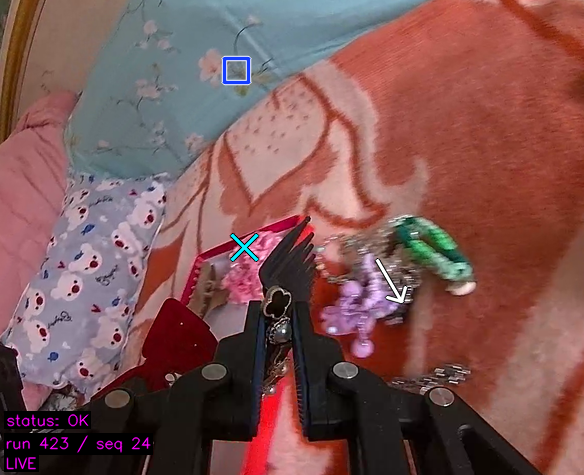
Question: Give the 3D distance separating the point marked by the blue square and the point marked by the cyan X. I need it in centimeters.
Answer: 31.5

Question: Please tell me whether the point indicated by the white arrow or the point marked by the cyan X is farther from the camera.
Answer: point marked by the cyan X

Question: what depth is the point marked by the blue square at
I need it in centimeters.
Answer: 47.4

